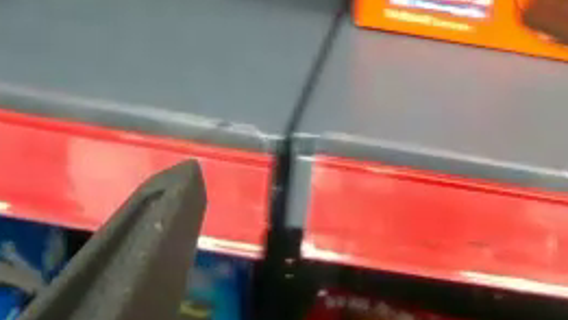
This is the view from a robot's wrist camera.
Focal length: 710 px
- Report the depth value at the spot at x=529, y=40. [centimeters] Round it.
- 35 centimeters
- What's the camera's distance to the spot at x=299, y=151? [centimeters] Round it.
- 29 centimeters
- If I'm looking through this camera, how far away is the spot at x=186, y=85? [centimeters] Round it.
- 32 centimeters
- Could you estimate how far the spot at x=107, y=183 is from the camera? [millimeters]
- 297 millimeters
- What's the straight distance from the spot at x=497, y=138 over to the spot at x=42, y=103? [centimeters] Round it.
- 18 centimeters
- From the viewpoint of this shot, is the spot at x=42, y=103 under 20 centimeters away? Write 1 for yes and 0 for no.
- 0
